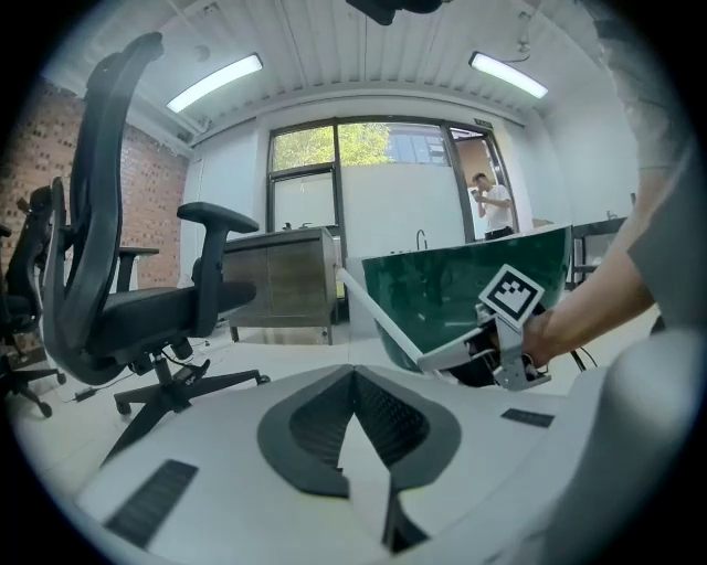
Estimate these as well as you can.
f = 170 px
Of the point at 267,147 and the point at 404,257, the one farther from the camera is the point at 267,147.
Of the point at 250,331 and the point at 324,181, the one farther from the camera is the point at 324,181.
Of the point at 418,190 and the point at 275,352, the one farther from the camera is the point at 418,190.
Relative to the camera, the point at 357,158 sits at a depth of 2.22 metres.
